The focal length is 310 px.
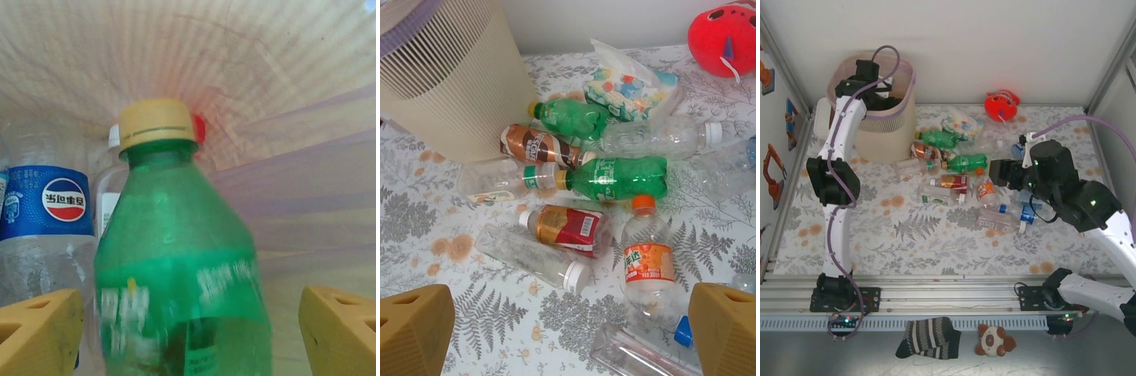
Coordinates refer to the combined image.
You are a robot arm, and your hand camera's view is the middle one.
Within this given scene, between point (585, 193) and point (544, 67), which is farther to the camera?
point (544, 67)

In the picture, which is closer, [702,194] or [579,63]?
[702,194]

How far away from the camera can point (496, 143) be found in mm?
527

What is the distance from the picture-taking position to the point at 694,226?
1.349 ft

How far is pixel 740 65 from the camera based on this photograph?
44.6 cm

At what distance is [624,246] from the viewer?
403 millimetres

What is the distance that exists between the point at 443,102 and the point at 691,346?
43.7 cm

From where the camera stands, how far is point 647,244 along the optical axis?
0.360 meters

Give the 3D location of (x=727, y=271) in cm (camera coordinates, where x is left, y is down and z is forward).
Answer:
(-19.5, 10.3, 37.4)

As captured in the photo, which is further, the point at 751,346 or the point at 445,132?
the point at 445,132

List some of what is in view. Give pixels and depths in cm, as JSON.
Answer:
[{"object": "red round toy", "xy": [737, 35], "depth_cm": 42.9}, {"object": "orange-labelled bottle", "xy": [647, 262], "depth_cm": 34.9}, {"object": "bin", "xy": [435, 78], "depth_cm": 39.4}, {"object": "patterned packet", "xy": [632, 86], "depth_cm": 48.1}]

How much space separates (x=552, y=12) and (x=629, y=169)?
0.420 m

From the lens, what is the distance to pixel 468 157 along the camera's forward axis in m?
0.546

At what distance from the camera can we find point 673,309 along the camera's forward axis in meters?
0.373

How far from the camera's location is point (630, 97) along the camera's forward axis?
1.575ft

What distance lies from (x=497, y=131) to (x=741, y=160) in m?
0.363

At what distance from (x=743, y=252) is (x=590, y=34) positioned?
20.53 inches

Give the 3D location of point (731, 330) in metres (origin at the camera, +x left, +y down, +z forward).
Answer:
(-0.038, 0.033, 0.071)
